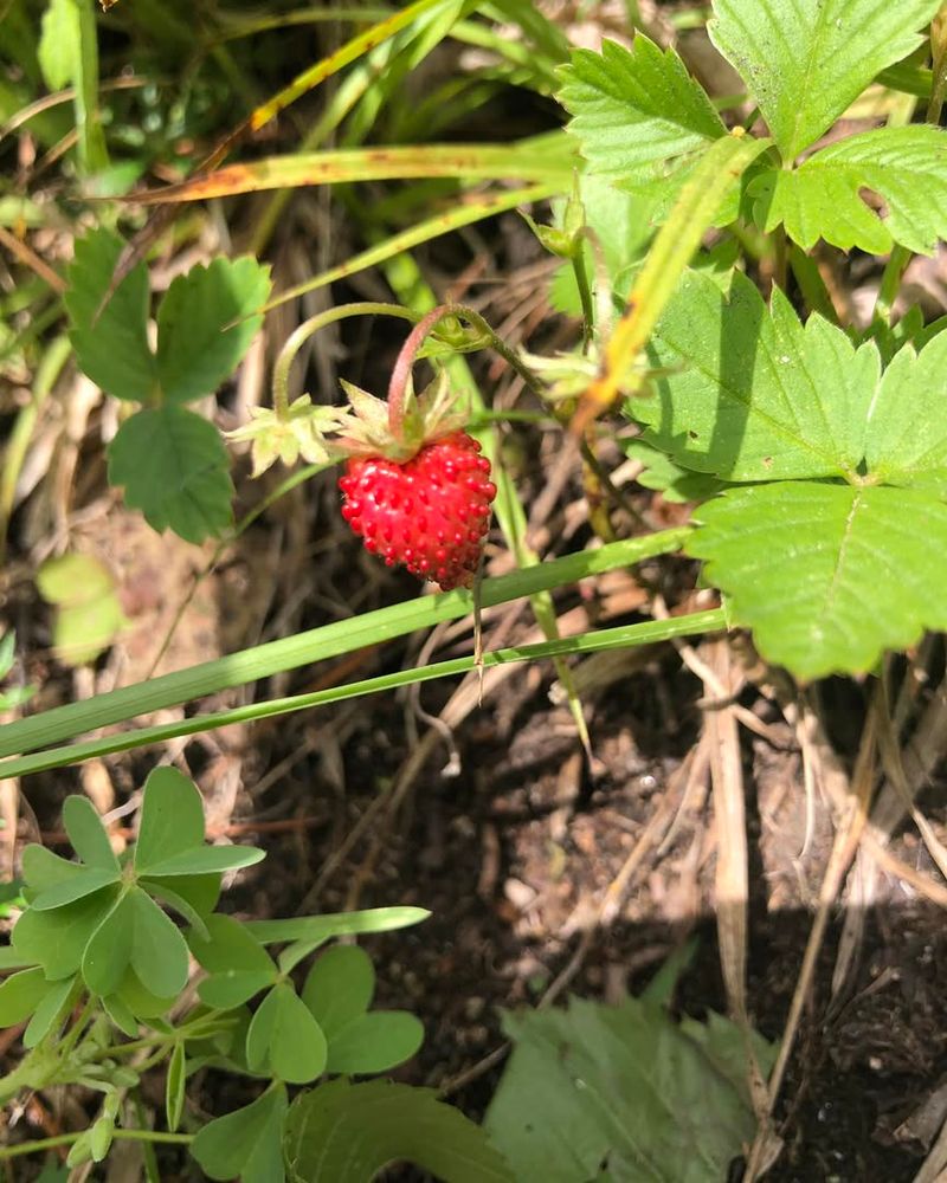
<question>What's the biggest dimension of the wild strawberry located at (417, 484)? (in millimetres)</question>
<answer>19 millimetres.</answer>
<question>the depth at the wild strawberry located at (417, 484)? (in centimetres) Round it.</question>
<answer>15 centimetres.</answer>
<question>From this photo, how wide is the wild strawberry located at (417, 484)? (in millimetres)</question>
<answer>13 millimetres.</answer>
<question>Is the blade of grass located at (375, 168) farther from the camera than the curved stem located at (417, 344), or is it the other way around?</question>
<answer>The blade of grass.</answer>
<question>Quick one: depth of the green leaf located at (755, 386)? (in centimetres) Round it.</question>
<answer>16 centimetres.</answer>
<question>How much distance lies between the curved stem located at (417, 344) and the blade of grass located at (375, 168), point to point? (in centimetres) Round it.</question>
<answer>4 centimetres.</answer>
